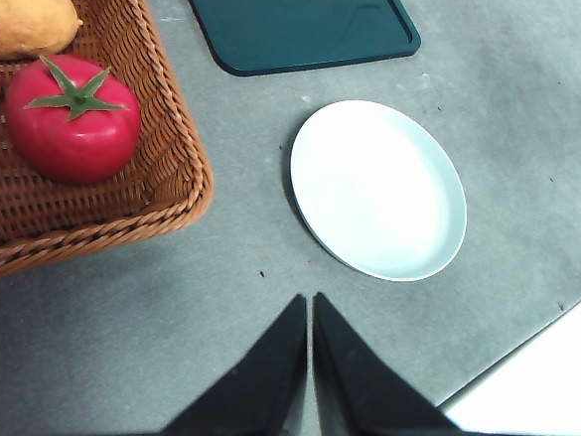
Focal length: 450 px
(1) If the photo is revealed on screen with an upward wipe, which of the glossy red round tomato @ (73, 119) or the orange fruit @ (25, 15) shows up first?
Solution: the glossy red round tomato
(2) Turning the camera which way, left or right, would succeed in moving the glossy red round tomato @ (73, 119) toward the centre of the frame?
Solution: left
